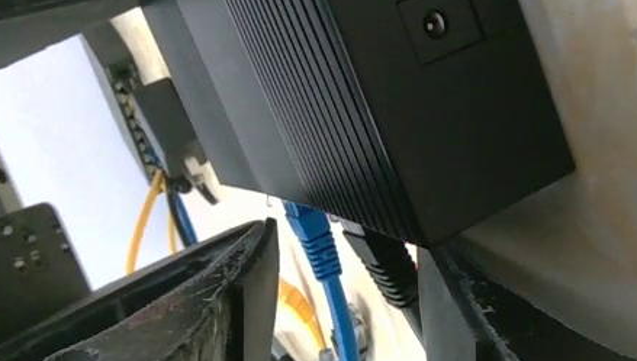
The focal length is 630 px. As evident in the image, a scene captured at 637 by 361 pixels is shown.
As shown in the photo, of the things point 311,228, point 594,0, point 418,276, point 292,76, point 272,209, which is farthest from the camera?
point 272,209

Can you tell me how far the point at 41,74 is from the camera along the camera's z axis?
74.8 cm

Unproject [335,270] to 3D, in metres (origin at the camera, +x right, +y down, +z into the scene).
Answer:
(0.006, 0.026, 0.188)

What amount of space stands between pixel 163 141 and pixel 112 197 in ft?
1.498

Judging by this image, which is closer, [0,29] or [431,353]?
[431,353]

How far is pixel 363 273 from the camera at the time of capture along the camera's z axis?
0.698ft

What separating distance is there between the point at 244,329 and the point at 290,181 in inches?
1.53

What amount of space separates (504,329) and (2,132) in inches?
30.18

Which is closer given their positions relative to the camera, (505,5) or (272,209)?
(505,5)

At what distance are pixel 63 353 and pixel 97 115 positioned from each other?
741mm

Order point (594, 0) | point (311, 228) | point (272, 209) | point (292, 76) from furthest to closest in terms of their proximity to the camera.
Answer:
point (272, 209)
point (311, 228)
point (292, 76)
point (594, 0)

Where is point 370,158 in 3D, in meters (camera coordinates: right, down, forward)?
(0.007, -0.003, 0.088)

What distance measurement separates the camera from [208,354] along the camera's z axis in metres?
0.080

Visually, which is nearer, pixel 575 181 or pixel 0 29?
pixel 575 181

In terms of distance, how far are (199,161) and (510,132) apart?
12.62 inches

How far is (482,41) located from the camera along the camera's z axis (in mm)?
82

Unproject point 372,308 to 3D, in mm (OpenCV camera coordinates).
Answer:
(19, 45, 222)

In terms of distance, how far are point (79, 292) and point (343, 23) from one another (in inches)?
7.56

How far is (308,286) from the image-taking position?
0.974ft

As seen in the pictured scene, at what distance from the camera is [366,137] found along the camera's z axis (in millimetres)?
85

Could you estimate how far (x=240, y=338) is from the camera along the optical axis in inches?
3.81

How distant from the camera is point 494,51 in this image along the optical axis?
0.270 ft

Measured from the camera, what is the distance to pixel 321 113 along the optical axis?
97mm
